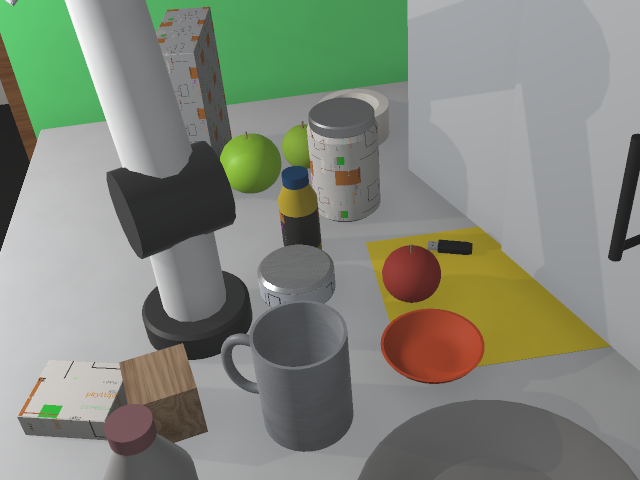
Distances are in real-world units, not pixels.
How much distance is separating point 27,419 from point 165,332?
150 millimetres

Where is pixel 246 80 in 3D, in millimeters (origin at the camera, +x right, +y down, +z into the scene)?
(-118, -257, 1216)

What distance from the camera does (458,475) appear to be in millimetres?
638

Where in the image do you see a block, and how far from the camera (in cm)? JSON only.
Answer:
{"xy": [166, 392], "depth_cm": 66.3}

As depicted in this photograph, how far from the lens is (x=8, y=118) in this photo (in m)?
3.230

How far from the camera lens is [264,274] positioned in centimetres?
82.4

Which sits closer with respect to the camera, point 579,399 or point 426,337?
point 579,399

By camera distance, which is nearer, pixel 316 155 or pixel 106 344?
pixel 106 344

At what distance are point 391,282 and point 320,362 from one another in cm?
20.2

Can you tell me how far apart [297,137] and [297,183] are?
0.667 ft

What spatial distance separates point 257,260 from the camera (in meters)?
0.901

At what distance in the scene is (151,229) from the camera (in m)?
0.675

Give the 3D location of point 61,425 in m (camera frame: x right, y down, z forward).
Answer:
(-0.239, 0.171, 0.697)

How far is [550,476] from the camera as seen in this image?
24.82 inches

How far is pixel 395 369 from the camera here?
2.340 feet

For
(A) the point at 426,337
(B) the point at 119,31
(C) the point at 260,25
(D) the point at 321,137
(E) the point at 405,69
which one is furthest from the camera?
(E) the point at 405,69

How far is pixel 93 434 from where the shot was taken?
0.698 meters

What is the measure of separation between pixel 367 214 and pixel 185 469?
507 millimetres

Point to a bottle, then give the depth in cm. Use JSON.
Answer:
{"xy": [299, 209], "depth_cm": 84.5}
